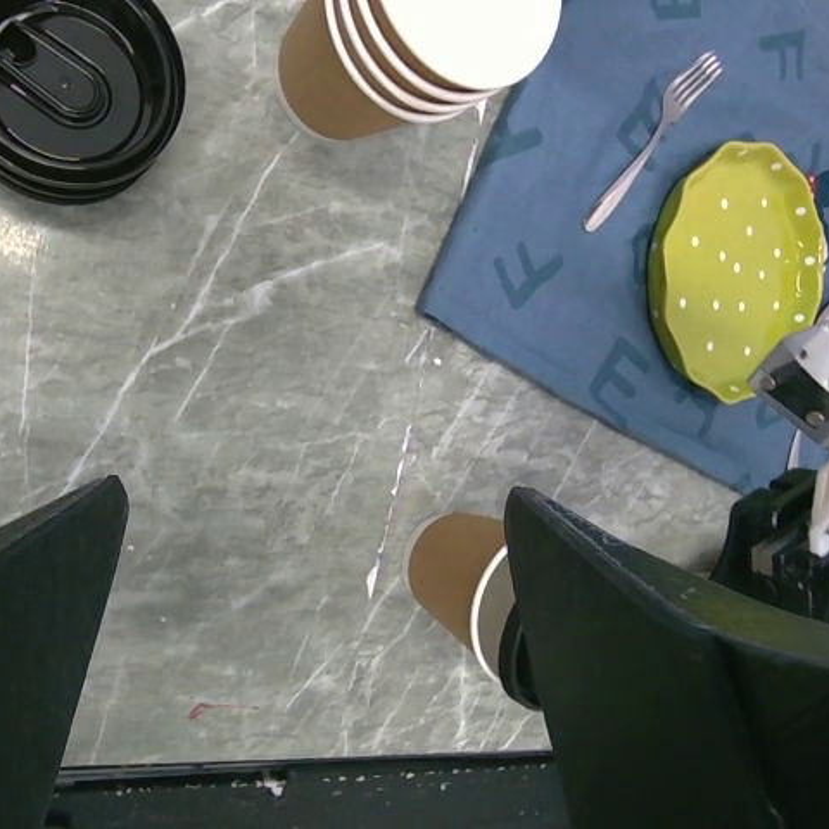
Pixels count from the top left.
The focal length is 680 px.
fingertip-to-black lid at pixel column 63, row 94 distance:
21.9 centimetres
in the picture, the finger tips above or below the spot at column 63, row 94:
below
